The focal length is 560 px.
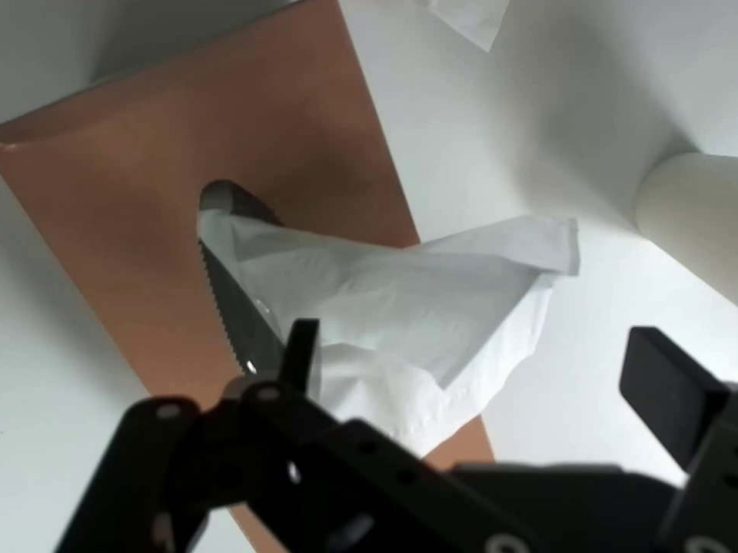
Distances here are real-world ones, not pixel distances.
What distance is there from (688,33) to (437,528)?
1.116ft

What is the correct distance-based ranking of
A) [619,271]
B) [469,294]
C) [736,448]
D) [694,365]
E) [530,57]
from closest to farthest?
[736,448] < [694,365] < [469,294] < [530,57] < [619,271]

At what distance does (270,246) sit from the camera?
0.593 feet

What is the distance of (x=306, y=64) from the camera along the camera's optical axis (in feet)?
0.570

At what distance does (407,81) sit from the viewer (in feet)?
0.979

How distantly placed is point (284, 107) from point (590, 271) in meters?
0.260

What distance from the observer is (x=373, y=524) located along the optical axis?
8.1cm

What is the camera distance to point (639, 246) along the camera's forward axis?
0.365 metres

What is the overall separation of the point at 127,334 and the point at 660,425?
0.558 ft

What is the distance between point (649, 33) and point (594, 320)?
17.9 cm

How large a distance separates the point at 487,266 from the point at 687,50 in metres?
0.242

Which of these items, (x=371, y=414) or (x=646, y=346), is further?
(x=371, y=414)

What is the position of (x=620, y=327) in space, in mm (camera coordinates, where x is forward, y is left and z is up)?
(389, -174, -35)

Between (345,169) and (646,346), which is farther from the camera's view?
(345,169)

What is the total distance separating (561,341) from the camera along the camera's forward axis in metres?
0.385

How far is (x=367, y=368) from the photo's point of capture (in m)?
0.201

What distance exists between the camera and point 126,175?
17.7cm

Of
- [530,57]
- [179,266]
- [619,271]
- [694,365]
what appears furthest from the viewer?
[619,271]

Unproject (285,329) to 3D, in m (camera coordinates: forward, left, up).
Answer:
(0.183, 0.027, -0.017)

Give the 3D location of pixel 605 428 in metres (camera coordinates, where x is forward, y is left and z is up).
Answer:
(0.424, -0.178, -0.114)

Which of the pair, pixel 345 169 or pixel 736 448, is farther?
pixel 345 169

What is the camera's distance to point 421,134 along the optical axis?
311 mm

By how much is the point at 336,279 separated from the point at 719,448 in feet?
0.363
